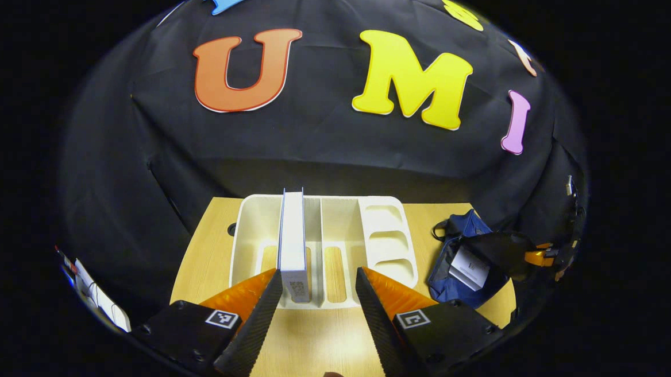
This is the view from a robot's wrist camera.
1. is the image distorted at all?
Yes, it has strong fisheye distortion, with black around the edges.
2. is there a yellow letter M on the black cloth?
Yes, there's a yellow M on the cloth.
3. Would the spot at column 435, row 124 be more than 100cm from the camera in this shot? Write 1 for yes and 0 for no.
0
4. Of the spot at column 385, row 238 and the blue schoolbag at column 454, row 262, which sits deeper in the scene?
Farther: the blue schoolbag
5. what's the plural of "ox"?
Oxen
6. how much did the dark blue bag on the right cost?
The photo doesn't show a price, so I can't tell.
